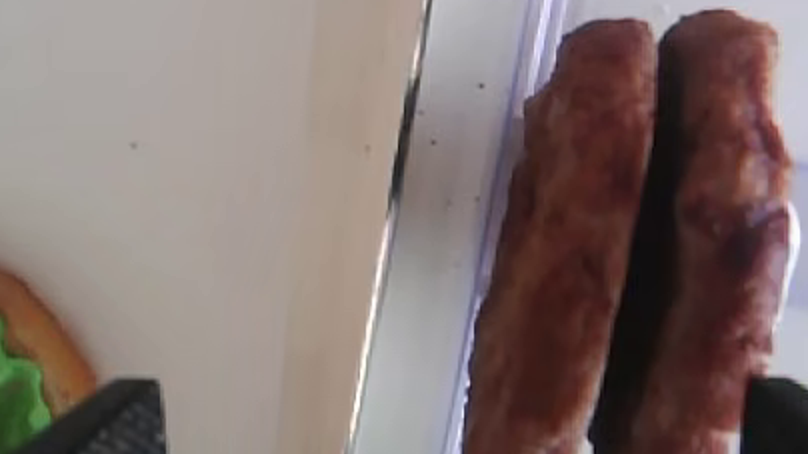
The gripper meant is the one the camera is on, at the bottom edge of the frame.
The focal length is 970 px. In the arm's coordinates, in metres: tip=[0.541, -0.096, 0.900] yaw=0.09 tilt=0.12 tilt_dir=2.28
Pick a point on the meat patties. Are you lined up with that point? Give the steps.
Meat patties: at (571, 255)
Where the gripper would land: (481, 215)
Error right in the image ≈ 0.016 m
Error up in the image ≈ 0.018 m, ignoring height (the point only appears below the landing spot because of the viewpoint)
Image right, in the arm's axes = (cos(yaw), sin(yaw)) = (cos(0.09), sin(0.09)) = (0.996, 0.090)
Image up, in the arm's axes = (-sin(yaw), cos(yaw)) = (-0.090, 0.996)
Move = error right × image right + error up × image up = 0.016 × (0.996, 0.090) + 0.018 × (-0.090, 0.996) = (0.014, 0.019) m
New position = tip + move = (0.541, -0.096) + (0.014, 0.019) = (0.555, -0.077) m
Distance to move = √(0.014² + 0.019²) = 0.024 m
Lined up (within 0.02 m)? 0.024 ≥ 0.02, so no
